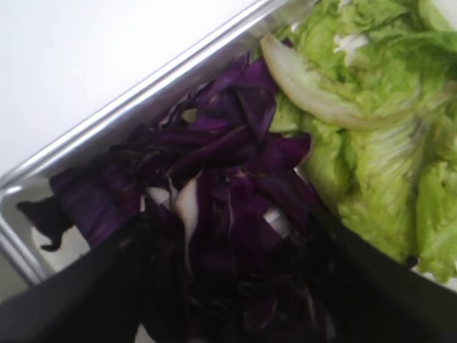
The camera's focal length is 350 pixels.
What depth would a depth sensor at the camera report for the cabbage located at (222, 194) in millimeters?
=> 137 mm
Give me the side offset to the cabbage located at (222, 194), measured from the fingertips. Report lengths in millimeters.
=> left 4 mm
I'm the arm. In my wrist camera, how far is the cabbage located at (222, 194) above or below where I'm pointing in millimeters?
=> up 6 mm
